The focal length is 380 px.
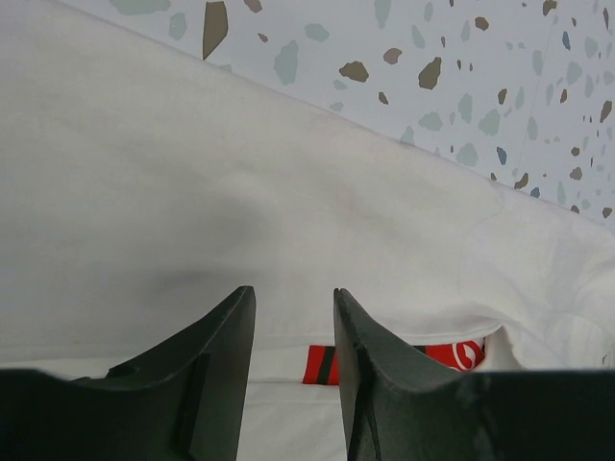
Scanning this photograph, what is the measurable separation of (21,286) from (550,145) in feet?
1.20

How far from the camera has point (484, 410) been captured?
0.03m

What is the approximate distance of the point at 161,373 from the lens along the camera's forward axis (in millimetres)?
69

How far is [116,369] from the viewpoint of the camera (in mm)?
73

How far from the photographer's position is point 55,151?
0.476 ft

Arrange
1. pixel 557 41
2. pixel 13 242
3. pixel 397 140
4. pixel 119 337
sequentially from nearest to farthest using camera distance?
pixel 13 242
pixel 119 337
pixel 397 140
pixel 557 41

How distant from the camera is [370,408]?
6.4 centimetres

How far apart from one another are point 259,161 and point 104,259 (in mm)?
83

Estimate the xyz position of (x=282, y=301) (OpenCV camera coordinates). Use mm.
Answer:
(-17, 37, 204)

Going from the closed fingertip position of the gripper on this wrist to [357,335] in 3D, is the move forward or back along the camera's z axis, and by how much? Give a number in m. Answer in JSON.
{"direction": "back", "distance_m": 0.054}

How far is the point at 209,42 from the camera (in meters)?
0.17

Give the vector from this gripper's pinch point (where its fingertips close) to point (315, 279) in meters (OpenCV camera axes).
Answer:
(0.009, 0.002, 0.064)

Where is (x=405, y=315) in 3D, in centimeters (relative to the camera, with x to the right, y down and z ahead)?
(6.2, 5.5, 25.1)

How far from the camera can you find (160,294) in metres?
0.17

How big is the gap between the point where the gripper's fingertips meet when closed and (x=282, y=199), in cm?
6.4

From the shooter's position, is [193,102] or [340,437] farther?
[340,437]

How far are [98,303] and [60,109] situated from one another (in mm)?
80

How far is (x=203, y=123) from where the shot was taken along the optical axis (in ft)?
0.56

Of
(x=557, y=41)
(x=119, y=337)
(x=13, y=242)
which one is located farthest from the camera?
(x=557, y=41)

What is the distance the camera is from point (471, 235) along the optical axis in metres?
0.27

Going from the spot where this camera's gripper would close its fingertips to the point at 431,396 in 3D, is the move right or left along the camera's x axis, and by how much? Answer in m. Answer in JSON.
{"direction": "right", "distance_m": 0.021}

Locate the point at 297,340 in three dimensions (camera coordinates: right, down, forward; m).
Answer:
(-0.009, 0.060, 0.212)

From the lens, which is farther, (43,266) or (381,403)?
(43,266)

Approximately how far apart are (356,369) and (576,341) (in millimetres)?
406

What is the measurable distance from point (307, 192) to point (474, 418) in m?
0.17

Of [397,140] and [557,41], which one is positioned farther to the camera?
[557,41]

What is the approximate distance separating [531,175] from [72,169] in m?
0.32
